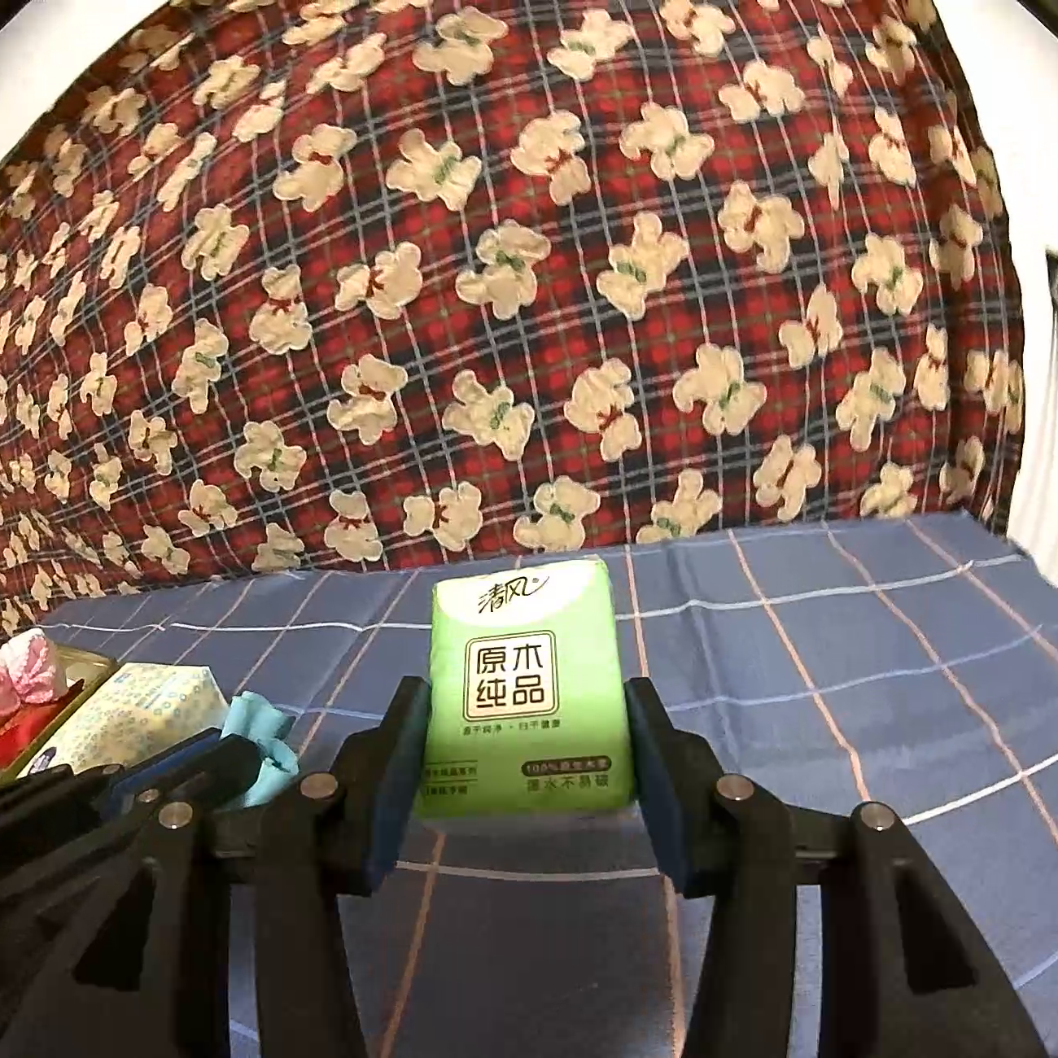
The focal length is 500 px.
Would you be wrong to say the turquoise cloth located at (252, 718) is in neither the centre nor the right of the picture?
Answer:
no
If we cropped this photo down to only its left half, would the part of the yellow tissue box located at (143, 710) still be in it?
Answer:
yes
